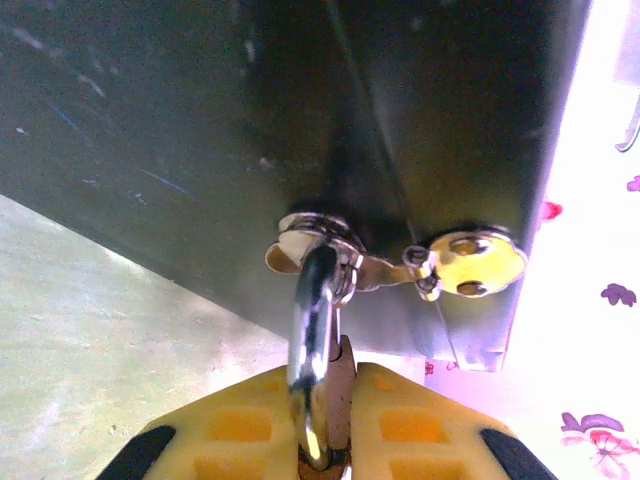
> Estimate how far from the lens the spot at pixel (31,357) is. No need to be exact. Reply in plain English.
The camera is separated from the spot at pixel (31,357) by 7 cm.
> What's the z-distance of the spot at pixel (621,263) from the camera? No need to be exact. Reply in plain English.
From where the picture was taken, the spot at pixel (621,263) is about 57 cm away.
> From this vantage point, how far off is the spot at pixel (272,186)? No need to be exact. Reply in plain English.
The estimated depth of the spot at pixel (272,186) from the camera is 6 cm.
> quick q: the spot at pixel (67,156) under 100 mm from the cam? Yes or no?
Yes.
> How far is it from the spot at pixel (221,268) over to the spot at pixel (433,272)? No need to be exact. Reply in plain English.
The spot at pixel (221,268) and the spot at pixel (433,272) are 5 cm apart.
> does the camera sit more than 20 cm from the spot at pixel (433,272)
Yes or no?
No.
